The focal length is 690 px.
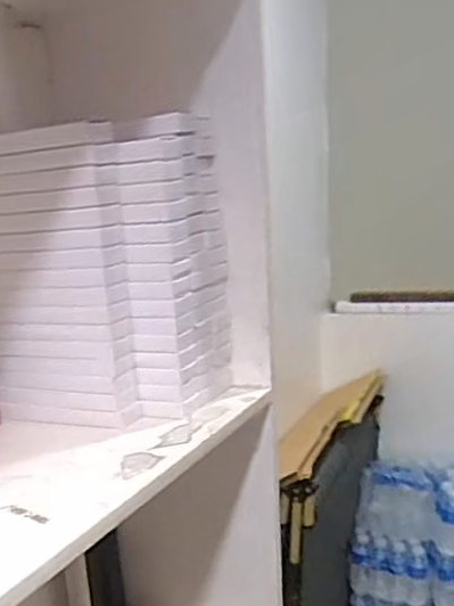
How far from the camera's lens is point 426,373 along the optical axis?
2.123 meters

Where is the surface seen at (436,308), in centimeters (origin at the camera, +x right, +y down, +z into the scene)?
(58.0, 3.1, 209.4)

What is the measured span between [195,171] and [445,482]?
54.20 inches

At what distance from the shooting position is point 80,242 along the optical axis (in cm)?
78.9

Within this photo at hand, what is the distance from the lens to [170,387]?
81.5 cm

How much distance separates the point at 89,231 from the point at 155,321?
0.126 meters

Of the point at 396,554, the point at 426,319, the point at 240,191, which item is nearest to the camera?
the point at 240,191

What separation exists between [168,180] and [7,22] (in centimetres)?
31.6

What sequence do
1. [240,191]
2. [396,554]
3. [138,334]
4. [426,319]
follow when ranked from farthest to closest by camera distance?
[426,319] > [396,554] > [240,191] > [138,334]

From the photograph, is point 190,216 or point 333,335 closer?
point 190,216

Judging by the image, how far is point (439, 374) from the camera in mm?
2112

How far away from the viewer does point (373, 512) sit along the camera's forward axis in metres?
1.952

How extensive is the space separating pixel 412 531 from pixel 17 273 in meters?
1.485

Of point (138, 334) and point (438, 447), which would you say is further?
point (438, 447)

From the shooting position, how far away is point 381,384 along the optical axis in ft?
6.716

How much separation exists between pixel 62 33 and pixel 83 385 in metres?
0.490

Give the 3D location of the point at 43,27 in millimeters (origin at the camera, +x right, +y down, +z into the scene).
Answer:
(-245, -352, 968)

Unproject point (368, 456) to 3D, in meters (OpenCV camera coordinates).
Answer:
(0.400, 0.443, 2.004)

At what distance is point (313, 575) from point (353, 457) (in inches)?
14.60

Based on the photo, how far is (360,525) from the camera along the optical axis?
1962mm

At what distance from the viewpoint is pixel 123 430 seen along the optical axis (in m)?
0.820

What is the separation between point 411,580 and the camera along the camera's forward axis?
6.361 feet

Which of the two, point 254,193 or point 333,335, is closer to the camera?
point 254,193
